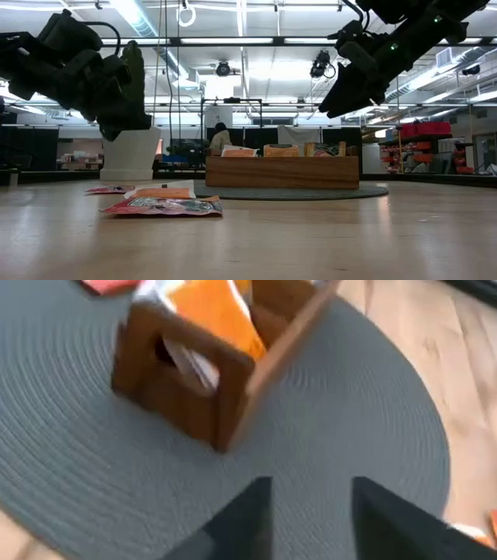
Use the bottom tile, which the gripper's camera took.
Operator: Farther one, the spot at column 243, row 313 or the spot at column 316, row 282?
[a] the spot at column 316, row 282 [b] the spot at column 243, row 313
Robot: [a]
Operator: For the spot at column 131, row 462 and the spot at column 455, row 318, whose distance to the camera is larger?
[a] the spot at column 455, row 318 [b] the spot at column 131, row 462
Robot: [a]
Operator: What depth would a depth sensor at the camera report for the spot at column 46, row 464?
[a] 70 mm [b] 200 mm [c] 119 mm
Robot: [b]
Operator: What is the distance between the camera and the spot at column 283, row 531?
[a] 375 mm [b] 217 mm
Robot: [b]
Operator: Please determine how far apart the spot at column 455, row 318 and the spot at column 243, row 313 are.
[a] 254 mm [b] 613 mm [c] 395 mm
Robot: [c]
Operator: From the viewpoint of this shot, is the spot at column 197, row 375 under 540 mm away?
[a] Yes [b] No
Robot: [a]
